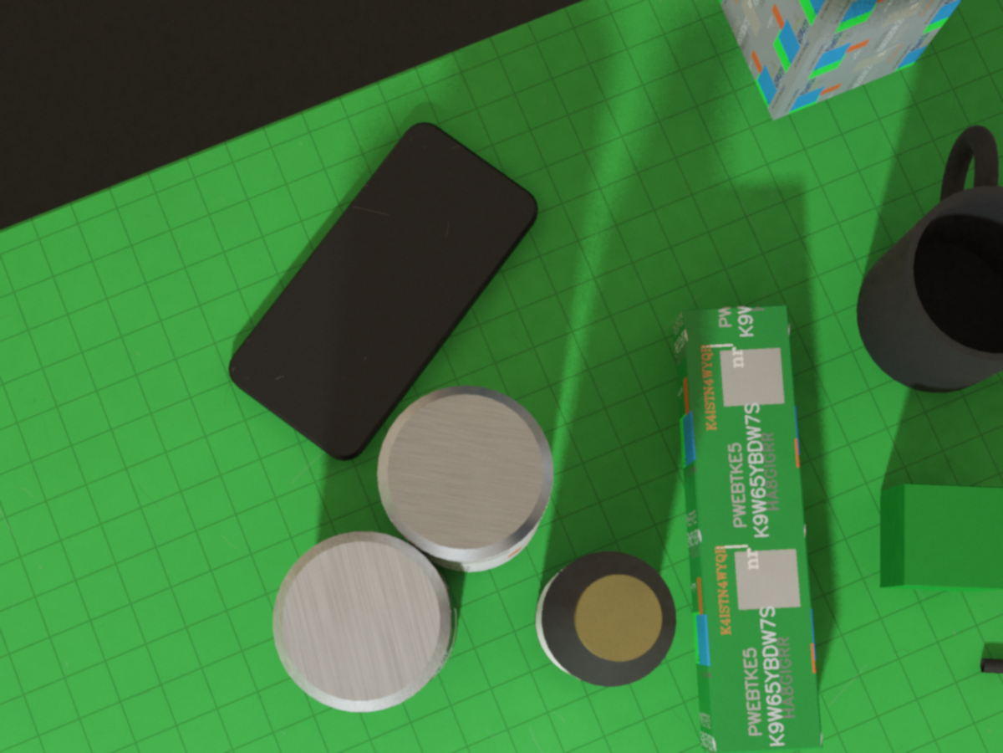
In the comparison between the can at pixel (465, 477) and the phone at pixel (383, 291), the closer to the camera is the can.
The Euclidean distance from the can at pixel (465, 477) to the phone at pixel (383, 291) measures 0.153 m.
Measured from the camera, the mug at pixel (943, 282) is 0.726 m away.
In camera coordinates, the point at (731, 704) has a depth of 0.661 m.
